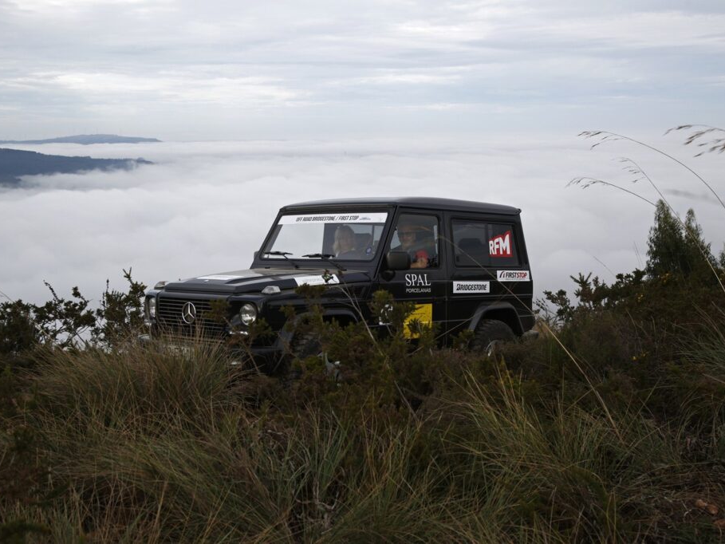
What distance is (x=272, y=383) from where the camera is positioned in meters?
5.60

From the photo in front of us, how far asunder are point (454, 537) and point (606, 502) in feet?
2.36

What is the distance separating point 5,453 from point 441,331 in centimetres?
513

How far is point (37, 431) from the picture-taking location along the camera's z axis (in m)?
4.59

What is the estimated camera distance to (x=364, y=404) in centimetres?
447

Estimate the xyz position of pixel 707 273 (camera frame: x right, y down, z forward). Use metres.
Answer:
(3.17, 0.01, 7.92)

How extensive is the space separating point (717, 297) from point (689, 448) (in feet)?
7.66

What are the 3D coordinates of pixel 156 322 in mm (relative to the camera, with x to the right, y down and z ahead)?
(-1852, 456, 7657)

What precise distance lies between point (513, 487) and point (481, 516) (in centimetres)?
33

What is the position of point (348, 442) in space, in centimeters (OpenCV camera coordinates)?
(-7, 85, 429)

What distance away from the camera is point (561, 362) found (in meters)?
5.97

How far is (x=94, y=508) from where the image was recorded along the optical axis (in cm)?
413

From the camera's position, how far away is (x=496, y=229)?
9.36 metres

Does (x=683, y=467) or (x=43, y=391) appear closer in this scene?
(x=683, y=467)

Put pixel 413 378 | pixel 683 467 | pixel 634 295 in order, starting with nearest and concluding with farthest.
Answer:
pixel 683 467
pixel 413 378
pixel 634 295

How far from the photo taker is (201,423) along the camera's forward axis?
16.9ft

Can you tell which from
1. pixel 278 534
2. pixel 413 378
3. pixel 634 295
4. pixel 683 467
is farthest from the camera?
pixel 634 295

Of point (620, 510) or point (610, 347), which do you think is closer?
point (620, 510)

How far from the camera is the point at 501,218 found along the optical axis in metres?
9.39

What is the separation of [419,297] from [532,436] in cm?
397

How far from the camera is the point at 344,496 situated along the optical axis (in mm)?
3995

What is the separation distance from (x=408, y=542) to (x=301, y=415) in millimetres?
1291

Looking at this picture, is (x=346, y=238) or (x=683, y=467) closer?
(x=683, y=467)
